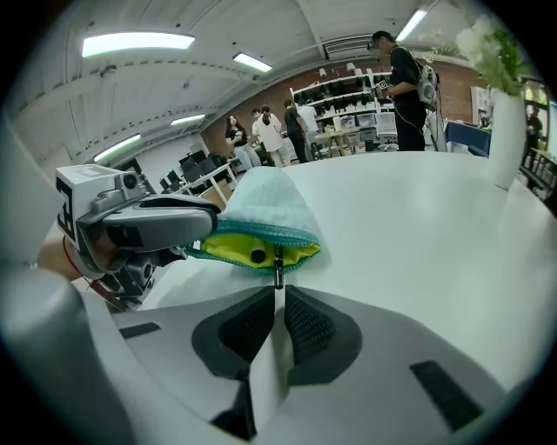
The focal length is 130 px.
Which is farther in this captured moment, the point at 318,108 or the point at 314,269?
the point at 318,108

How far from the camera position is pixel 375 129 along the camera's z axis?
2415mm

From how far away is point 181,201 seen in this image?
0.423 feet

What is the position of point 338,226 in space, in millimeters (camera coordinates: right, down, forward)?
(74, 5, 157)

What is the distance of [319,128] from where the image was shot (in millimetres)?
2945

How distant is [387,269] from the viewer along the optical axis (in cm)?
9.4

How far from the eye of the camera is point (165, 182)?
3334 mm

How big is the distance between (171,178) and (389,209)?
4320 mm

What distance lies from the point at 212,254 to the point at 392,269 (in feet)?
0.564

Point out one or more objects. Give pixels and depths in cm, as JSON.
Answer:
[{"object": "pen", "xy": [258, 255], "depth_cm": 13.2}]

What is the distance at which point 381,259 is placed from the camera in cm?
10.4

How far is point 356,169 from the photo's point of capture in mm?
272

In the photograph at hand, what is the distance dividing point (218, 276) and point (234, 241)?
0.063 metres

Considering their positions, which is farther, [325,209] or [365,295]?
[325,209]

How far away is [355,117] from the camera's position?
244.7 centimetres

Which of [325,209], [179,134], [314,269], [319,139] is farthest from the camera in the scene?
[179,134]

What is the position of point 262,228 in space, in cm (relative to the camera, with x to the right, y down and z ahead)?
(-1.6, 0.6, 12.1)

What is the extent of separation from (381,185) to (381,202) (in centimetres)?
5.7
